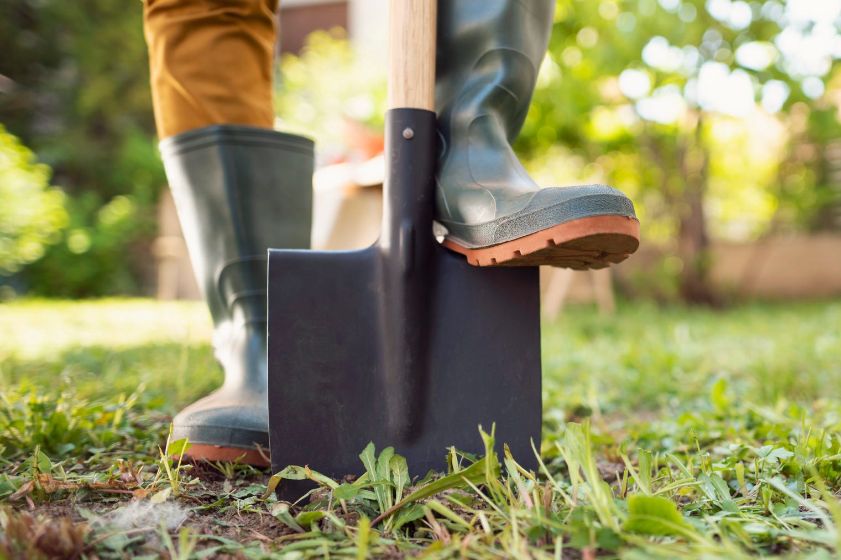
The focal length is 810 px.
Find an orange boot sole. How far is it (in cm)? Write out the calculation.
Pixel: (563, 244)
Endpoints: (444, 246), (637, 236)
Span in pixels = sqrt((637 - 444)^2 + (246 - 236)^2) = 193 px
True span ≈ 16.6 cm
Distance from the camera = focal length * true span / span in pixels = 810 * 16.6 / 193 = 69.7 cm
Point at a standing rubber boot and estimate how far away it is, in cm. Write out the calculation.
Pixel: (234, 264)
Endpoints: (229, 458), (241, 127)
Span in pixels = sqrt((241 - 229)^2 + (458 - 127)^2) = 331 px
True span ≈ 35.8 cm
Distance from the camera = focal length * true span / span in pixels = 810 * 35.8 / 331 = 87.6 cm
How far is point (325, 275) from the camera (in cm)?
76.4
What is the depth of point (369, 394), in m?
0.757
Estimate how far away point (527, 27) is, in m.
0.807
